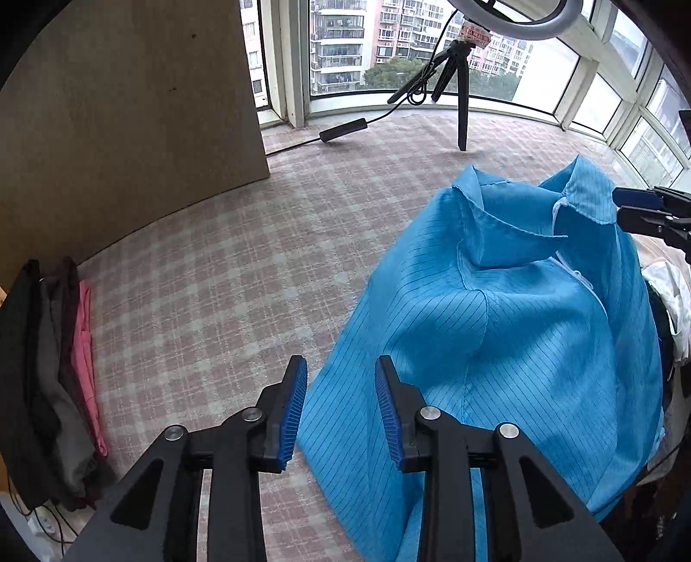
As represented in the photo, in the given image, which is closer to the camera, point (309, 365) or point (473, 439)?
point (473, 439)

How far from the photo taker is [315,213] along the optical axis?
29.0 cm

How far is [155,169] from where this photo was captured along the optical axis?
23.5cm

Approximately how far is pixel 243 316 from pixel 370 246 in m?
0.145

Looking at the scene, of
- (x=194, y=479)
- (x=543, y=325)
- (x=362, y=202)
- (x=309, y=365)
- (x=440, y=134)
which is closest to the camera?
(x=194, y=479)

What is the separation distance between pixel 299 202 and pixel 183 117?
177mm

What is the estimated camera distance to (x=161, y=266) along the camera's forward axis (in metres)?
0.254

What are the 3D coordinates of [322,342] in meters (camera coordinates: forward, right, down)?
(0.227, -0.017, 0.045)

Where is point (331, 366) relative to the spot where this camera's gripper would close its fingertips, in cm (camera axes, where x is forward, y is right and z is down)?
(7.4, -0.8, 2.6)

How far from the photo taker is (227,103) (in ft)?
0.713

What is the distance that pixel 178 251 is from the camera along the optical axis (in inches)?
10.35

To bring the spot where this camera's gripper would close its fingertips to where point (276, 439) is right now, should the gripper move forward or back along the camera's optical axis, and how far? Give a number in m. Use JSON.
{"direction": "back", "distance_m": 0.061}

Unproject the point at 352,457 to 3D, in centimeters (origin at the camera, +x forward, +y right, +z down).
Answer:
(16.8, 0.7, 12.4)

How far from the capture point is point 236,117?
236 millimetres

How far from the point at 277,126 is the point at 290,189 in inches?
6.74

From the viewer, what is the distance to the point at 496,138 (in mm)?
407

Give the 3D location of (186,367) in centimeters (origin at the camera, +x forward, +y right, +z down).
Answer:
(20.9, -14.6, 7.2)

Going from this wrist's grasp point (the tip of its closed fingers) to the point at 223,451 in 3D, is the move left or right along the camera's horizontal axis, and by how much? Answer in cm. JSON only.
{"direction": "left", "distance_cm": 3.4}

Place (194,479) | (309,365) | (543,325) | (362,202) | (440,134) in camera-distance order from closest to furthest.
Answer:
(194,479)
(543,325)
(309,365)
(362,202)
(440,134)

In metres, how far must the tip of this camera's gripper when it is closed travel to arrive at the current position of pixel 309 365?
0.096

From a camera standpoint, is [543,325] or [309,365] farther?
[309,365]

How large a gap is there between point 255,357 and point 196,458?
0.159 metres

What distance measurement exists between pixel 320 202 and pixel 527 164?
0.424 meters

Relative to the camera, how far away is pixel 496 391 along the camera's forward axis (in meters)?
0.159

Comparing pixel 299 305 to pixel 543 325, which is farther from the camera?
pixel 299 305

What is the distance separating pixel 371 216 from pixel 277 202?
0.368 ft

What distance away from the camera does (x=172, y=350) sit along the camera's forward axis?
21.5 cm
